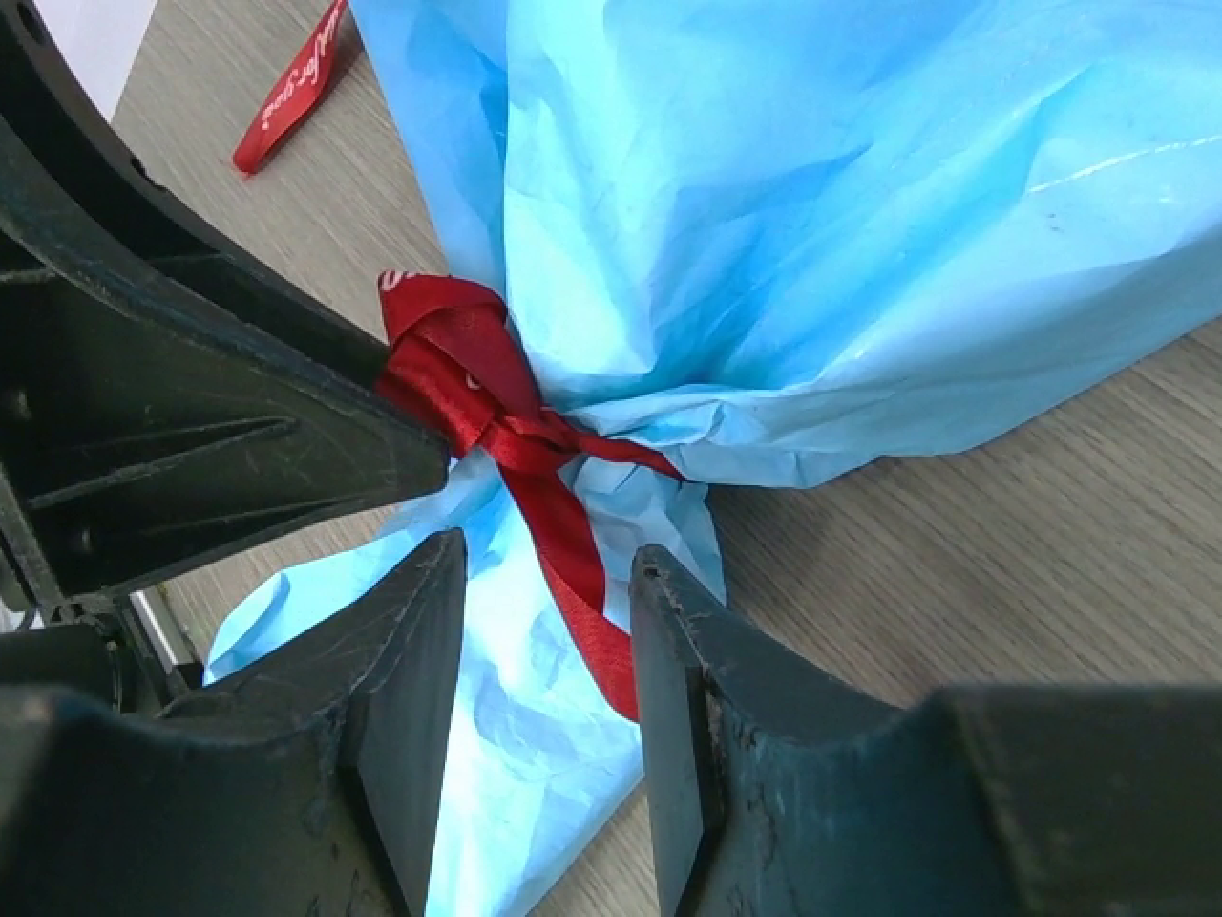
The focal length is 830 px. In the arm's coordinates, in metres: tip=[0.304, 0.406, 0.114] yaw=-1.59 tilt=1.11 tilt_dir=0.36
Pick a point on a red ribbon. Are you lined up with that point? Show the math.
Red ribbon: pixel (457, 381)
Going straight down, the gripper lands at: (757, 551)
Offset right in the image ~ -0.032 m
Offset up in the image ~ 0.037 m
Image right, in the arm's axes = (cos(yaw), sin(yaw)) = (cos(-1.59), sin(-1.59)) = (-0.019, -1.000)
Image up, in the arm's axes = (-sin(yaw), cos(yaw)) = (1.000, -0.019)
Move = offset right * image right + offset up * image up = -0.032 * (-0.019, -1.000) + 0.037 * (1.000, -0.019) = (0.038, 0.031) m
New position = tip + move = (0.304, 0.406) + (0.038, 0.031) = (0.342, 0.437) m
Distance to move = sqrt(0.038**2 + 0.031**2) = 0.049 m
Lined up (within 0.02 m)? 0.049 >= 0.02, so no
